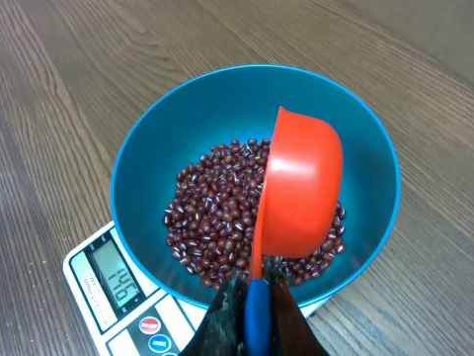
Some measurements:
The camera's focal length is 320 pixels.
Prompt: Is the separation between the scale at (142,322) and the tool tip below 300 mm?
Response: Yep.

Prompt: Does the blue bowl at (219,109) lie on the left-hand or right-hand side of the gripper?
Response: Should be left.

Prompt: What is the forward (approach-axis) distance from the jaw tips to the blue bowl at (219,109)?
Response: Around 177 mm forward.

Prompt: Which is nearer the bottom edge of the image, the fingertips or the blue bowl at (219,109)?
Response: The fingertips are nearer the bottom of the image than the blue bowl at (219,109).

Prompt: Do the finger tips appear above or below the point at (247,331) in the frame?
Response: In the frame, the finger tips are above the point at (247,331).

